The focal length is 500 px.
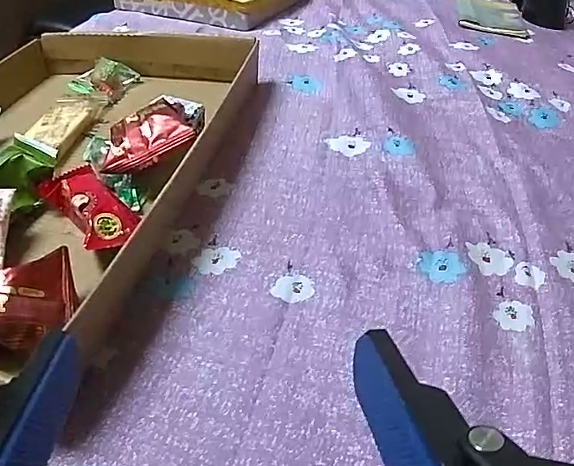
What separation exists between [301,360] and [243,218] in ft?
0.298

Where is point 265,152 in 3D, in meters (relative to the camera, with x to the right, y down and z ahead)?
(-0.013, -0.049, 0.303)

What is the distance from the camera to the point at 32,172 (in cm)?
23.6

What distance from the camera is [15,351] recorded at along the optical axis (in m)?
0.180

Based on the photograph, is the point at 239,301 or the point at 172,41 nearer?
the point at 239,301

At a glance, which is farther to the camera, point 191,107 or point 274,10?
point 274,10

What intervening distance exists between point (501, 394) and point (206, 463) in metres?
0.115

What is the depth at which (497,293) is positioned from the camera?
0.219m

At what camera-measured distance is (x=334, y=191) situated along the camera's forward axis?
274 mm

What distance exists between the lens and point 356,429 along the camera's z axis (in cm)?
17.0

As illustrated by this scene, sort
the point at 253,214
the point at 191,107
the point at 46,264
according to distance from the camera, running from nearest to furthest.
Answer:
the point at 46,264, the point at 253,214, the point at 191,107

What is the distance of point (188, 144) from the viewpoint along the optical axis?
254 millimetres

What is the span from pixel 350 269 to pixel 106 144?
0.151 metres

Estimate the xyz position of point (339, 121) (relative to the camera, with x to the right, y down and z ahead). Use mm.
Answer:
(36, -74, 330)

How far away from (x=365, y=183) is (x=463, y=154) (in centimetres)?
7.6

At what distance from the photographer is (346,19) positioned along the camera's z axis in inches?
19.53

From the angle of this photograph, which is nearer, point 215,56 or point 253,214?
point 253,214

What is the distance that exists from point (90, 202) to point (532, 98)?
1.078ft

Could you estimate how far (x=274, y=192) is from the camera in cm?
27.3

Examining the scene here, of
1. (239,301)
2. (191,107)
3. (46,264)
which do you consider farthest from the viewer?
(191,107)

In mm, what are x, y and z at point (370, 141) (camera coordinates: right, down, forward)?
(53, -57, 309)

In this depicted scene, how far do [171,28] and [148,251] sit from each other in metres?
0.324

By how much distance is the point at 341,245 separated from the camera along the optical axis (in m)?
0.243
